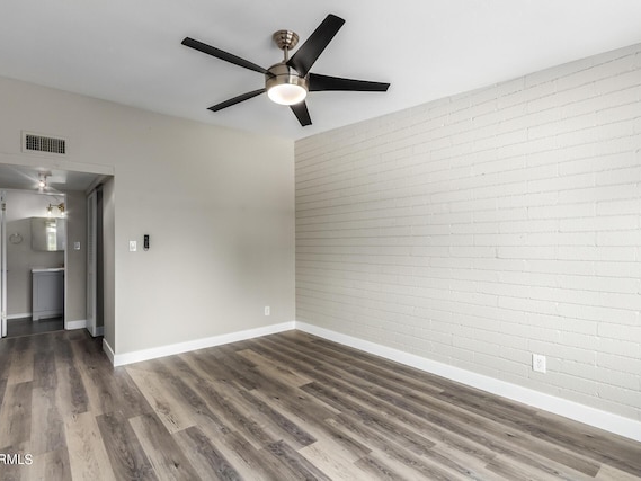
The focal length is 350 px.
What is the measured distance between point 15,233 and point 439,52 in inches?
283

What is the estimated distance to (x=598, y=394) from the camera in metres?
2.63

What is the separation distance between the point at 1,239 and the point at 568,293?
6.54 meters

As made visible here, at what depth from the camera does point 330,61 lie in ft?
9.37

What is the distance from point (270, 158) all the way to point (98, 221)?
8.52ft

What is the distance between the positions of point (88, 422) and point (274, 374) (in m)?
1.58

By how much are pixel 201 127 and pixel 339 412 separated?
3.51 m

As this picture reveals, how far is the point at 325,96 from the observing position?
3.59 m

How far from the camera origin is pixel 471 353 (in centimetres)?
331

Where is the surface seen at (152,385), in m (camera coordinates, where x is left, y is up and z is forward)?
(1.56, -1.35, 3.26)

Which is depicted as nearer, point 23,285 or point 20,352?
point 20,352

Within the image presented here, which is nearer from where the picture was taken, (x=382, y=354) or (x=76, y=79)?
(x=76, y=79)

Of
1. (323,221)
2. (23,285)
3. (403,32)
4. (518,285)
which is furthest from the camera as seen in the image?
(23,285)

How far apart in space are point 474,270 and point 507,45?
1.83m

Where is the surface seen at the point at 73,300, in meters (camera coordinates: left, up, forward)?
(3.76, -0.91, 5.32)

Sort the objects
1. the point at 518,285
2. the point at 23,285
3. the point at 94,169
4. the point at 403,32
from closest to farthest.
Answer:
the point at 403,32
the point at 518,285
the point at 94,169
the point at 23,285

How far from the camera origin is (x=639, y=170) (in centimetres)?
245

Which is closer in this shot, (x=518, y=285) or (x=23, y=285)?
(x=518, y=285)

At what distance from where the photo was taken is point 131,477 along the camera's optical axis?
200 cm

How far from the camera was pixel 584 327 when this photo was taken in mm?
2687

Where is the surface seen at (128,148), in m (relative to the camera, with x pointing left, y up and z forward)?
(2.07, 1.00, 3.79)

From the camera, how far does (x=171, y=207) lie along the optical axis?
4.10 metres

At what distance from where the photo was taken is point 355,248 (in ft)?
14.5
